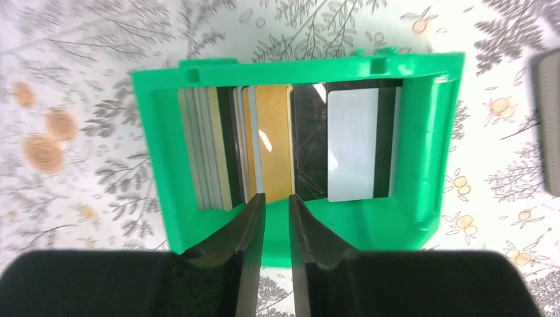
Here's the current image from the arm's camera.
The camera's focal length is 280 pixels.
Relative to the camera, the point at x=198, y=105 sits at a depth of 170 mm.
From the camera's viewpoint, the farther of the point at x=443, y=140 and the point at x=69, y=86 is the point at x=69, y=86.
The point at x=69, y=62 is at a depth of 230 mm.
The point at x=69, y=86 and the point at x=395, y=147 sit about 270 mm from each other.
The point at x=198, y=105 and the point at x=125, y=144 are 120 mm apart.
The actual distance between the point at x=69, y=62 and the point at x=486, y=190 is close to 349 mm.
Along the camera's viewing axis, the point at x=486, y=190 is 218 mm out.
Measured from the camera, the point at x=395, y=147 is 205 mm away.
